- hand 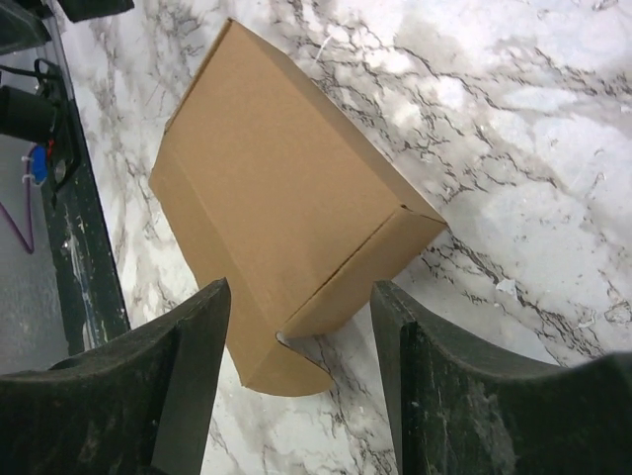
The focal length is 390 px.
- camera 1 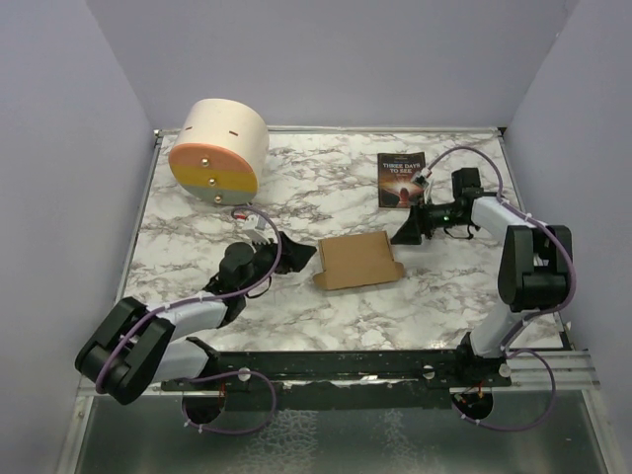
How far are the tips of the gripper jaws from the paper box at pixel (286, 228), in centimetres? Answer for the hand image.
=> Approx. 5.7 cm.
